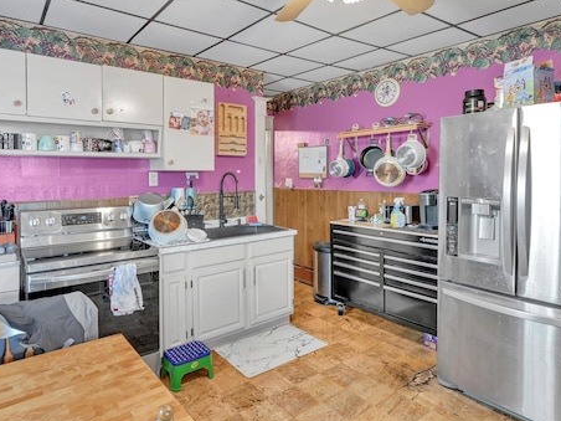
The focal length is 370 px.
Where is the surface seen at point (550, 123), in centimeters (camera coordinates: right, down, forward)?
(145, -48, 206)

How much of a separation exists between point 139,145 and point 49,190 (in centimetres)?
76

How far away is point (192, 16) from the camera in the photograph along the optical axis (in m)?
2.48

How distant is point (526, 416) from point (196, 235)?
232 cm

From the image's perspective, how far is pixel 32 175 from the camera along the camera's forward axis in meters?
2.68

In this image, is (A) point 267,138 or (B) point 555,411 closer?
(B) point 555,411

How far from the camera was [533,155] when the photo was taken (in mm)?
2128

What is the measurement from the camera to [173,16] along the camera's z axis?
2471 mm

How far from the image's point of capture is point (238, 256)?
3092 mm

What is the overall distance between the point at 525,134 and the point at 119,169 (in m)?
2.90

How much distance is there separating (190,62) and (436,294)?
299 centimetres

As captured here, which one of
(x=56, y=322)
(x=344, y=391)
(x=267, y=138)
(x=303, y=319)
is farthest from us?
(x=267, y=138)

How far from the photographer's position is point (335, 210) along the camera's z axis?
14.5 ft

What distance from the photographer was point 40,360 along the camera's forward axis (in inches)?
51.5

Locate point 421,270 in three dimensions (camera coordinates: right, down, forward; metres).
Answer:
(1.15, 0.47, 3.19)

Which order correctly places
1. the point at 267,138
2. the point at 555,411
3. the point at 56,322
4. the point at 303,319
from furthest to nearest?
the point at 267,138
the point at 303,319
the point at 555,411
the point at 56,322

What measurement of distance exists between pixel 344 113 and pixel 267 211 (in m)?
1.82

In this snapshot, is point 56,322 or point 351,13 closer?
point 56,322

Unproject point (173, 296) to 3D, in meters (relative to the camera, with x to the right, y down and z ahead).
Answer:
(-0.79, 0.61, 2.74)

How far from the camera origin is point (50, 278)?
2.16 meters

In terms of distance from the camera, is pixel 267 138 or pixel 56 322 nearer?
pixel 56 322

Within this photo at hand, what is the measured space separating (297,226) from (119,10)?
10.9ft

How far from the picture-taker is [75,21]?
99.7 inches
